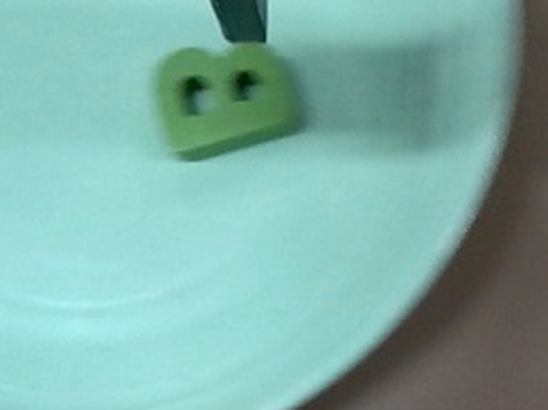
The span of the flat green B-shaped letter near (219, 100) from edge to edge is 0.032 m.
